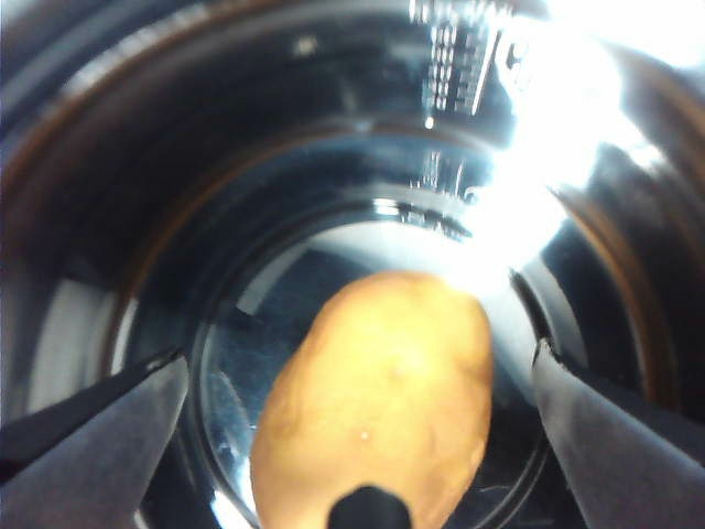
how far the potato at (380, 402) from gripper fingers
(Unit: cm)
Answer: 1.7
